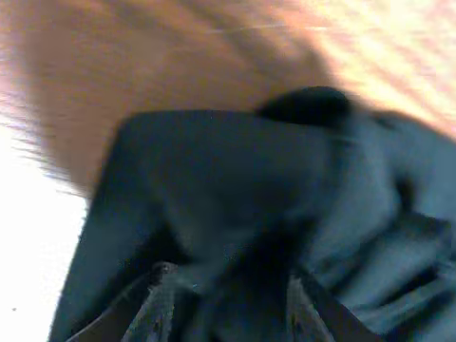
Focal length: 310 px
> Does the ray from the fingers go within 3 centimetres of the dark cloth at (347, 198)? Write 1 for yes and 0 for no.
0
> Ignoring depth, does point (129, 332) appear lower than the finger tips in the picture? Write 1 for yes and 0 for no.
1
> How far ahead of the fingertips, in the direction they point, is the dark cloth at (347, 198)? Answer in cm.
7.7 centimetres
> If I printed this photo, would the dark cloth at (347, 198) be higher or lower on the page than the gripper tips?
higher
